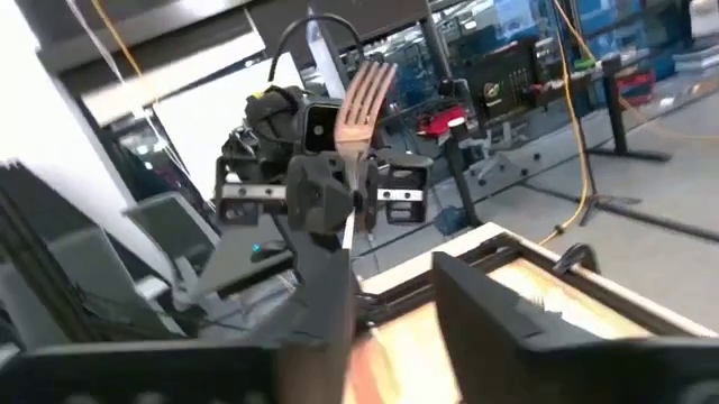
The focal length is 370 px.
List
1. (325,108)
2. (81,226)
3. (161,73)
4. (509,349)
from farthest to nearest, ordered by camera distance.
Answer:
(161,73) > (81,226) > (325,108) > (509,349)

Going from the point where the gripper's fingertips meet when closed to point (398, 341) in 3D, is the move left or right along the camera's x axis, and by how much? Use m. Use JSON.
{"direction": "right", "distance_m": 0.042}

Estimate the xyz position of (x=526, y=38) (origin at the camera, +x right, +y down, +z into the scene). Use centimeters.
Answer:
(98.0, -100.0, 221.7)

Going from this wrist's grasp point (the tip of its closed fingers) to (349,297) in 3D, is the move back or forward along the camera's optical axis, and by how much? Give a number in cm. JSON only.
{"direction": "back", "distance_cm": 2.4}

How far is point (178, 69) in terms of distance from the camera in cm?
293.2

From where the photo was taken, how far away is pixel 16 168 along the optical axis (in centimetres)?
257.3

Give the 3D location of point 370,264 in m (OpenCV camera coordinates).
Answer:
(0.029, 0.493, 2.863)

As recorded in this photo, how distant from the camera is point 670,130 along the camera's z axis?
3101mm

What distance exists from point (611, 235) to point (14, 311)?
3.003m

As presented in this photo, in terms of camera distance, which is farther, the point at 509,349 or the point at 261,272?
the point at 261,272

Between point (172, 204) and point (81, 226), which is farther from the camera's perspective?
point (81, 226)

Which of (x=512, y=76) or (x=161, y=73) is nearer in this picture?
(x=512, y=76)

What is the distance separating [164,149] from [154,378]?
12.199ft

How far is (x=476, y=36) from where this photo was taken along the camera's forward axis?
363.3 cm

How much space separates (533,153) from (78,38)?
4.098 m

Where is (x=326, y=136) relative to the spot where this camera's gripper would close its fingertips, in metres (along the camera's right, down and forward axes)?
(-0.047, -0.077, 0.218)

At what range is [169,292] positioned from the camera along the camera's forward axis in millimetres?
2123

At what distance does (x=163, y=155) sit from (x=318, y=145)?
11.338 feet

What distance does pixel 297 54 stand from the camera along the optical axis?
2980 mm

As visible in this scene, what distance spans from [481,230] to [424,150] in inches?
84.61

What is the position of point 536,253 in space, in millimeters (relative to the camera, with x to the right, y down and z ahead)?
(310, 94, 662)

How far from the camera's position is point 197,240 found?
2.049m

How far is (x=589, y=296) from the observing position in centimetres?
53.0

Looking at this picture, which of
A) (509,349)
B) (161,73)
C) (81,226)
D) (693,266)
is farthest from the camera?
(161,73)

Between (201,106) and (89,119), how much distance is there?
1080mm

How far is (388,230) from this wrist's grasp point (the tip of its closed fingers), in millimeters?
3271

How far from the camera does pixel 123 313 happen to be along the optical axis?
1.942 ft
